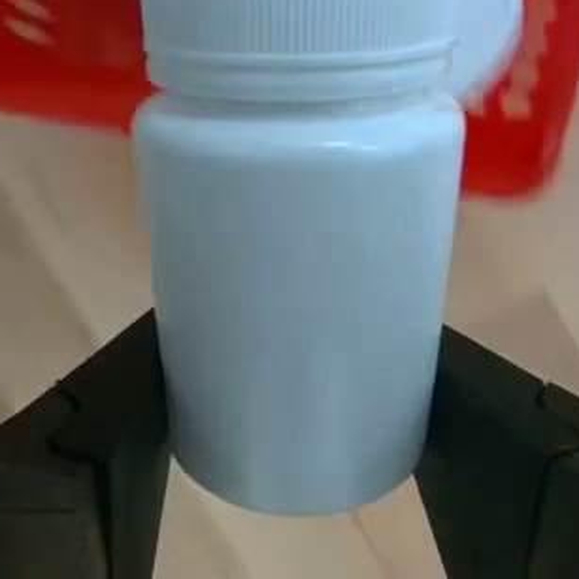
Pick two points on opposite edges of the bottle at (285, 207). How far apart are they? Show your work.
Physical span ≈ 3.6 cm
Endpoints: (144, 203), (455, 212)
Span in the image = √((455 - 144)² + (212 - 203)²) = 311 px
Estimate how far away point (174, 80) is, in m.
0.065
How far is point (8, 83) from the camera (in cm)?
14.5
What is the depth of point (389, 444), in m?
0.076
